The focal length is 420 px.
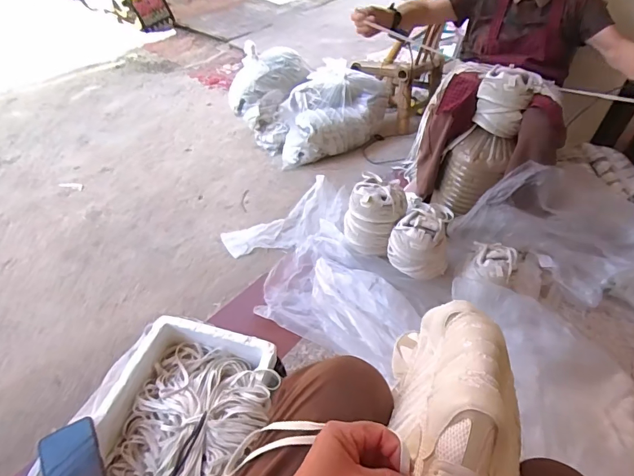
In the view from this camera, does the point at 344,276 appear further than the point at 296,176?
No

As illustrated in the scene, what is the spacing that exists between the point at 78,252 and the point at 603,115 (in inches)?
73.86

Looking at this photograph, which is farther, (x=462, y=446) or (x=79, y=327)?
(x=79, y=327)

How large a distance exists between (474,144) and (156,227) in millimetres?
1008

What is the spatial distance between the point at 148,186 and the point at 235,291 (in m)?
0.615

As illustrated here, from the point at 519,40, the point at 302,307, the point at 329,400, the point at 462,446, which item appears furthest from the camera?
the point at 519,40

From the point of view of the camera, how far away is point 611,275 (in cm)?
113.4

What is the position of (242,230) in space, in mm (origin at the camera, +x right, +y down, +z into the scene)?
(-234, -23, 1352)

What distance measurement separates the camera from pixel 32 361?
1.051 meters

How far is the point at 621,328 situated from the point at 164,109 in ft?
6.283

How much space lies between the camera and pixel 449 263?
1.181m

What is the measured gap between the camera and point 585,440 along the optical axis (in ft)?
2.367

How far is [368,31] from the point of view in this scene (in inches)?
43.36

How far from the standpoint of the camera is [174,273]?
123.1 cm

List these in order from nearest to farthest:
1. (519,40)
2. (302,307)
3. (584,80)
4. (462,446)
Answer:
(462,446) < (302,307) < (519,40) < (584,80)

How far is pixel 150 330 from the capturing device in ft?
2.837

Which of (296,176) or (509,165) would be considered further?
(296,176)

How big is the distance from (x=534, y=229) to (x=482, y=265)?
0.790 feet

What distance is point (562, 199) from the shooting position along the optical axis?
1.168 m

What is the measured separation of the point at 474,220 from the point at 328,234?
0.420 metres

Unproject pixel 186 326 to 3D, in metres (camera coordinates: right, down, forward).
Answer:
(-0.266, 0.183, 0.882)

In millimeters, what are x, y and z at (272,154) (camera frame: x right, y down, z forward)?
(-174, -334, 1681)

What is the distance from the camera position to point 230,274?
48.36 inches
